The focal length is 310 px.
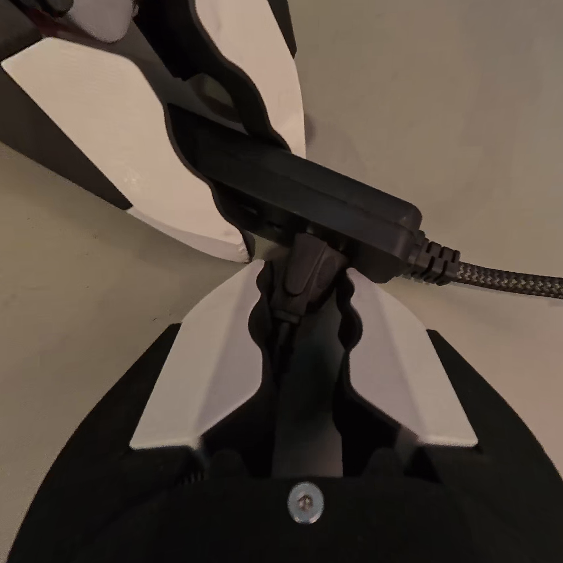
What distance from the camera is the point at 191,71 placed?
0.417 feet

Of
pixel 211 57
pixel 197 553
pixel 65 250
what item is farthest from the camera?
pixel 65 250

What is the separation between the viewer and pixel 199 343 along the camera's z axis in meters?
0.091

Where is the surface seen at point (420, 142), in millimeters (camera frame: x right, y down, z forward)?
(78, -76, 164)

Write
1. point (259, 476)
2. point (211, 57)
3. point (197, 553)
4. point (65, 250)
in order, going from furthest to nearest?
point (65, 250), point (259, 476), point (211, 57), point (197, 553)

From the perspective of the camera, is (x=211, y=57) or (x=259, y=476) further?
(x=259, y=476)

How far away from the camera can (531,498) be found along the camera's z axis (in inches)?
1.93

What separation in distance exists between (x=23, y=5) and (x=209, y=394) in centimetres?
10.7

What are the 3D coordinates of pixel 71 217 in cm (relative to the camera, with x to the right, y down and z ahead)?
(-9.7, -3.0, 15.7)

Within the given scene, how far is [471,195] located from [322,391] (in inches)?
5.08

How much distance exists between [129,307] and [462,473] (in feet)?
0.459

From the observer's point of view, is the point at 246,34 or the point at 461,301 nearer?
the point at 246,34

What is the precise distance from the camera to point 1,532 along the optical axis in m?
0.127

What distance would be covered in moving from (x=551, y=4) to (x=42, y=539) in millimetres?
333

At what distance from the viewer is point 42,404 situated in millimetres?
138

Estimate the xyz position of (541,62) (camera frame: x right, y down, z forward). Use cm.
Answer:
(15.9, -13.3, 17.6)

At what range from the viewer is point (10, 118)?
0.266ft

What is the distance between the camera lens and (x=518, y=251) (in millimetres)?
150

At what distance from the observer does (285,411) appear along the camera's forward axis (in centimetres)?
13.5

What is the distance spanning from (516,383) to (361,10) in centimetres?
22.5

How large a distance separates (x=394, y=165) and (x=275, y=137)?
76 mm

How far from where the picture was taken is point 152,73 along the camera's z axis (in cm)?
17.3

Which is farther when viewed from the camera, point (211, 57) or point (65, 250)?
point (65, 250)
